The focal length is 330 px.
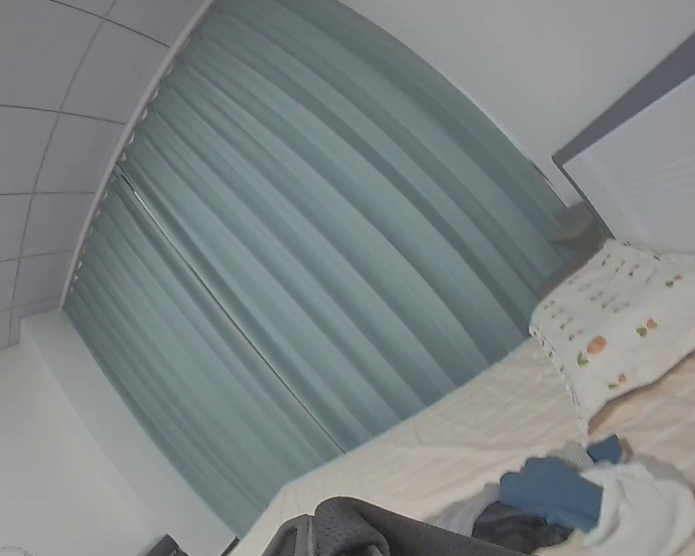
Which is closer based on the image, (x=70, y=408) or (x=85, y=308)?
(x=70, y=408)

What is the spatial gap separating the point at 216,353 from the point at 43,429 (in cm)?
196.3

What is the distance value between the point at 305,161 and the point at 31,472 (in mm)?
3152

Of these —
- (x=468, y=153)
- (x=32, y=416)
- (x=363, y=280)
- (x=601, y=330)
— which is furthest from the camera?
(x=32, y=416)

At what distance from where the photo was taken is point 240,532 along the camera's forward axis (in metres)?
2.244

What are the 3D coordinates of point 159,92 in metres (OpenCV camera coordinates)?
(-1.207, -1.314, 1.910)

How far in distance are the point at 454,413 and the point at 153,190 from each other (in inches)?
87.13

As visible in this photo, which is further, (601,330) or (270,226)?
(270,226)

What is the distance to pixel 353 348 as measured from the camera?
1.709 m

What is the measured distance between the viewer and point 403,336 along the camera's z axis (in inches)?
63.84

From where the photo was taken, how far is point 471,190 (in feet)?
4.810

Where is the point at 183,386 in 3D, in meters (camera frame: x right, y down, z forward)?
(-1.220, 0.775, 2.142)

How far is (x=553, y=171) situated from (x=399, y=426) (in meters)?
1.238

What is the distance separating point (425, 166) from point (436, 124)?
0.668ft

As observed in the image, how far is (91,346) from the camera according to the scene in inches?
99.32

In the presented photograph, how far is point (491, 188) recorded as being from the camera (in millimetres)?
1439

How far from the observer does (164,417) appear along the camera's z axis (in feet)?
7.500

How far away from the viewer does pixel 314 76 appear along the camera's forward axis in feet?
5.256

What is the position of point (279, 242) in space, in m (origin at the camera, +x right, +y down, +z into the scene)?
(-0.365, -0.197, 1.767)

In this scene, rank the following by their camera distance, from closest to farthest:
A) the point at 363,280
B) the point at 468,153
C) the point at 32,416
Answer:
the point at 468,153 → the point at 363,280 → the point at 32,416

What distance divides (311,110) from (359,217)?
611mm

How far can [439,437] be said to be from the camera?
0.970 m

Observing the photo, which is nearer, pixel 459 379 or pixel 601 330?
pixel 601 330
